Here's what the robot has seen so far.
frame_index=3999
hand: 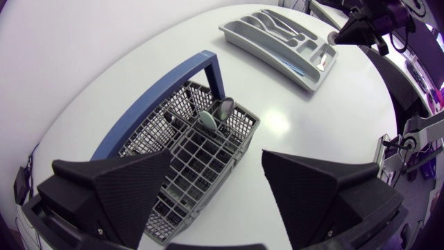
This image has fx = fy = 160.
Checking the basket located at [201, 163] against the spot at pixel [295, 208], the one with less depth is the spot at pixel [295, 208].
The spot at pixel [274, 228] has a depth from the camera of 8.8 inches.
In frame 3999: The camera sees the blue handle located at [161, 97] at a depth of 4.9 inches.
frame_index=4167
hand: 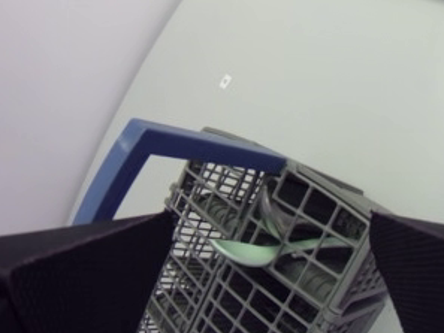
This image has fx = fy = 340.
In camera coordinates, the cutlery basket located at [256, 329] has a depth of 7.0 inches.
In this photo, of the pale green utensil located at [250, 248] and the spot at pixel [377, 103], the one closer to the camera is the pale green utensil located at [250, 248].
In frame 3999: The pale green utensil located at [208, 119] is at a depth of 7.6 inches.
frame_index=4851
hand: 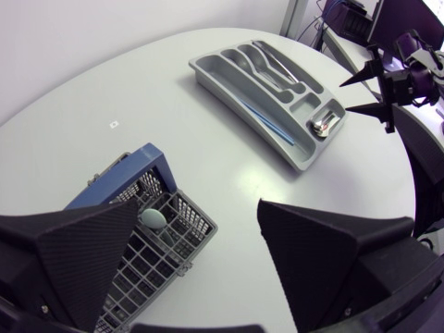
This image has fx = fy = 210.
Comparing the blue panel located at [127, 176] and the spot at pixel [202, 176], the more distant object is the spot at pixel [202, 176].
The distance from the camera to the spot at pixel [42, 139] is 13.9 inches.
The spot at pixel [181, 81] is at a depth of 19.4 inches.
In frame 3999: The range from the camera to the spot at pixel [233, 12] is 25.1 inches.
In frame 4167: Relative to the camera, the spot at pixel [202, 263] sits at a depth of 8.6 inches.
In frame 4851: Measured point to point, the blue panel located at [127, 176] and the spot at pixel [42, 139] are 16.3 inches apart.
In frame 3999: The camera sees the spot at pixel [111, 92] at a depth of 17.0 inches.
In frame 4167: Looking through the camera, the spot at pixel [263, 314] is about 7.0 inches away.
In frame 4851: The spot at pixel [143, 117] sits 16.6 inches from the camera.
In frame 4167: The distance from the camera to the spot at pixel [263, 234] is 7.3 inches.
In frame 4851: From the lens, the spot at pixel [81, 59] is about 17.8 inches away.
